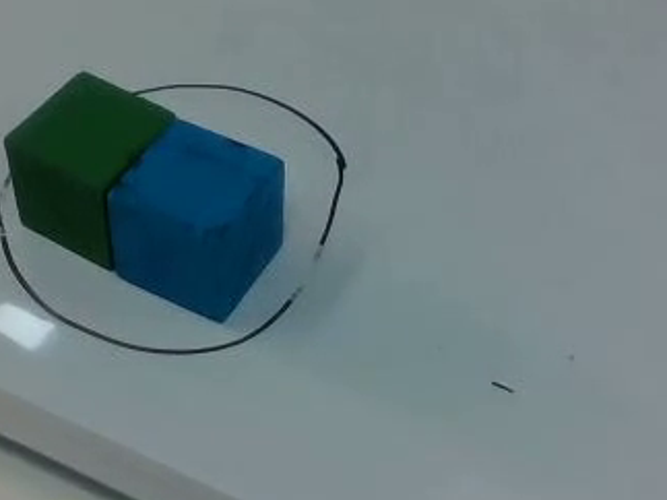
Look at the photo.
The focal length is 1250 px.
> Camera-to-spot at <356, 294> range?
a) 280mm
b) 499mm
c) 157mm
b
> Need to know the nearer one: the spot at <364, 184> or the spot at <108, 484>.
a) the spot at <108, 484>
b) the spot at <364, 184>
a
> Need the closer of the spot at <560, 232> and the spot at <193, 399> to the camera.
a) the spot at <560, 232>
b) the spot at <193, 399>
b
